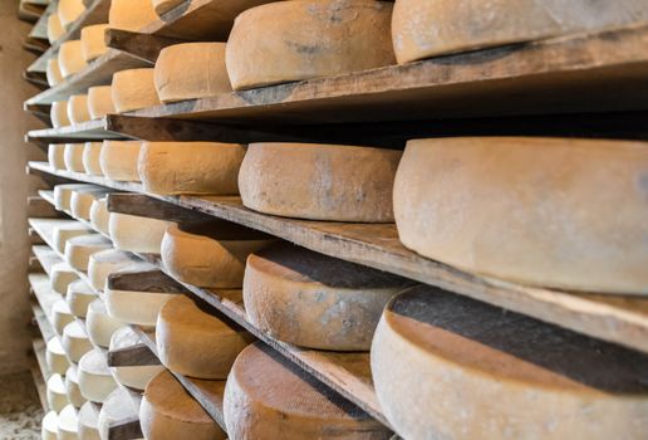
Q1. What would a ruler say the cheese rind at <319, 181> is, lengthwise?
A1. 0.29 meters.

Q2. The cheese rind at <319, 181> from the round cheese at <315, 298>, distance?
A2. 0.23 meters.

